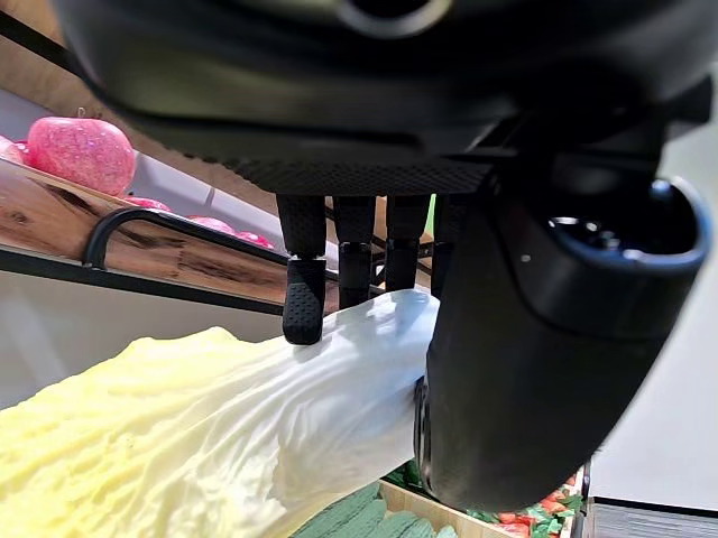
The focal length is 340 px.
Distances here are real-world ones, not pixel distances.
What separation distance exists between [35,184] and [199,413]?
0.959 ft

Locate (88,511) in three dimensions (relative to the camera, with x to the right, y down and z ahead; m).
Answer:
(-0.089, 0.070, 0.104)

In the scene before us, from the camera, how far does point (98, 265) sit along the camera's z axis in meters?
0.305

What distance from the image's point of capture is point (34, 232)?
273 millimetres

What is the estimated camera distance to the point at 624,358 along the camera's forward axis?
0.053 m

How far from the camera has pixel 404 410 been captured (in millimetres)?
122

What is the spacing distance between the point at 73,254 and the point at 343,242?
0.282 m

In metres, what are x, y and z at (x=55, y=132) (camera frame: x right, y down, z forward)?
(-0.288, -0.136, 0.303)

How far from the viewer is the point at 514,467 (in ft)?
0.238

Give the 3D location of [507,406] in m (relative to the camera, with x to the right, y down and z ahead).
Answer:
(0.024, 0.023, 0.063)

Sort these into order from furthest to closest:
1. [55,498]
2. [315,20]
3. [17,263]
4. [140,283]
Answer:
[140,283], [17,263], [55,498], [315,20]

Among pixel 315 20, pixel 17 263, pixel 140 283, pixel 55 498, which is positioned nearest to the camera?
pixel 315 20

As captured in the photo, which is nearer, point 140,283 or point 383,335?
point 383,335

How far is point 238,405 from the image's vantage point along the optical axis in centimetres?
12.0

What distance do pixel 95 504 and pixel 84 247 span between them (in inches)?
10.90

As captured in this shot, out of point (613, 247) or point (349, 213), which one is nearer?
point (613, 247)

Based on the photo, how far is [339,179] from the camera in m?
0.073

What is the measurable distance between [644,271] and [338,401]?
97mm

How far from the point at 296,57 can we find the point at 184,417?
0.401ft

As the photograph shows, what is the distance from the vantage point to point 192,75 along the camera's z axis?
0.045m

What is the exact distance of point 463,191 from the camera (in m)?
0.071

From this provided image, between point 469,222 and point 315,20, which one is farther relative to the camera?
point 469,222

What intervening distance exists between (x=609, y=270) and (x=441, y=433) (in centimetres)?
5.5
